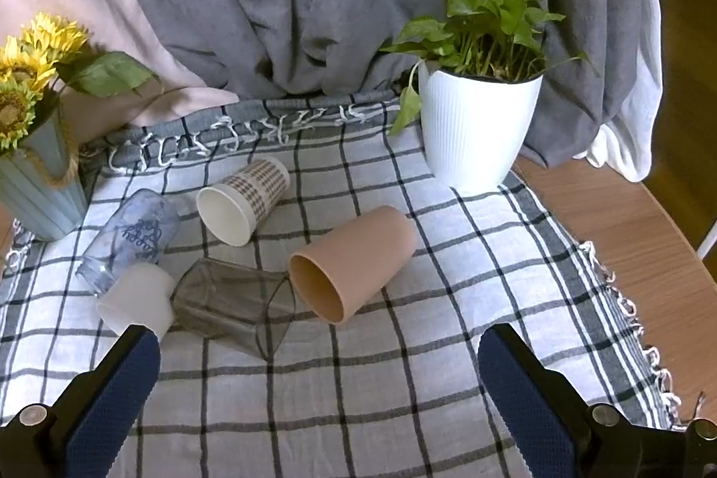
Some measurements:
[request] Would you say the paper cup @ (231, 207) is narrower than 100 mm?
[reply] Yes.
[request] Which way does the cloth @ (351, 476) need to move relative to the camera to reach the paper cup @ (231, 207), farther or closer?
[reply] Farther.
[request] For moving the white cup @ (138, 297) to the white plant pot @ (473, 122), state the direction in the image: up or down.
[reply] Up.
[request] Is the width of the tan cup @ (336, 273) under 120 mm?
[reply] Yes.
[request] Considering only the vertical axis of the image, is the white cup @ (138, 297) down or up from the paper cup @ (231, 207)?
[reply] Down.
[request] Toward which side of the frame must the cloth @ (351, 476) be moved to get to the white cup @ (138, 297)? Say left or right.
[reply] Left.
